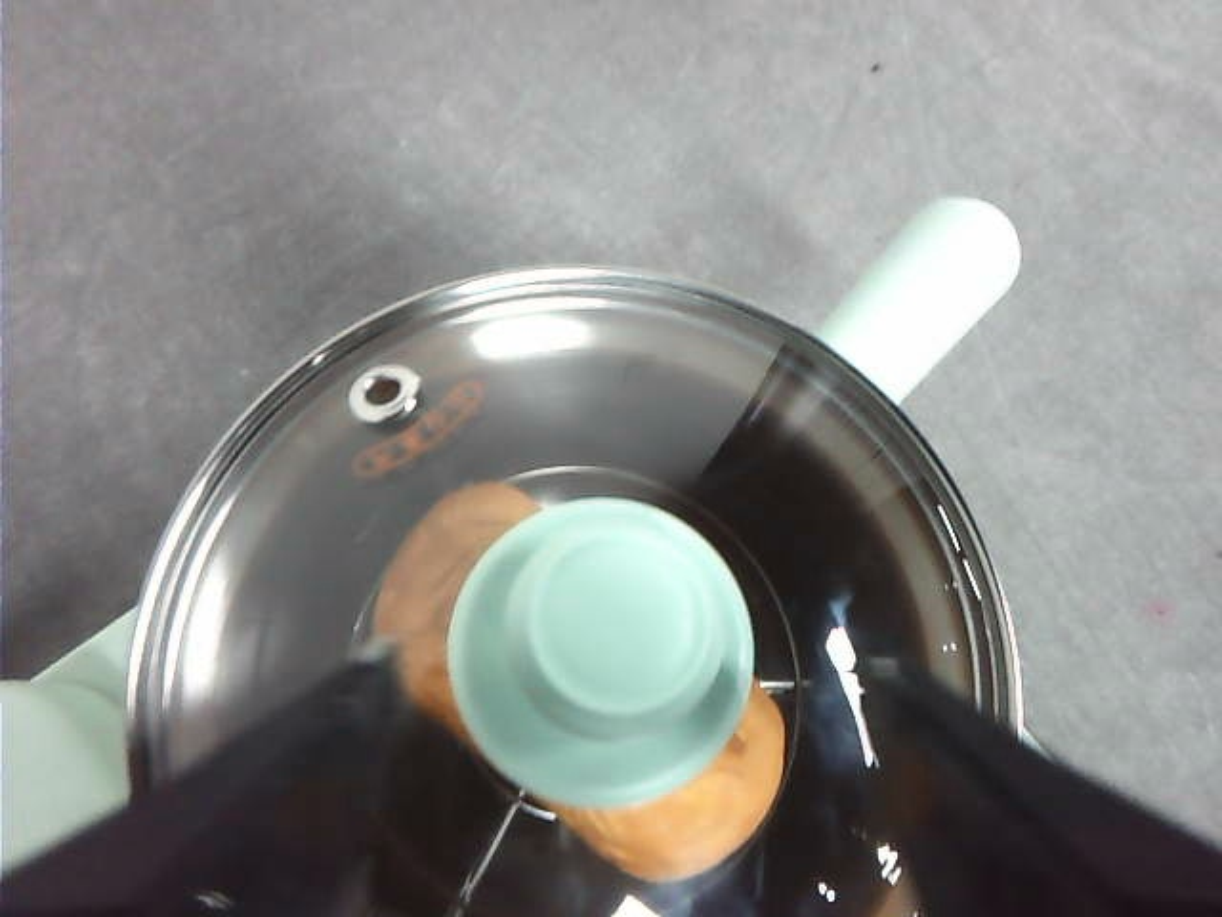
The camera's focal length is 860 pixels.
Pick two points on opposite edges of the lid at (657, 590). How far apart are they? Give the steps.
Actual size ≈ 15.7 cm
Opposite edges: (143, 594), (997, 589)
Apparent size = sqrt((997 - 143)^2 + (594 - 589)^2) = 854 px
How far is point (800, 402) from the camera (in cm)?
19.4
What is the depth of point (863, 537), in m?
0.189
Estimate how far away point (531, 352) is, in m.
0.190
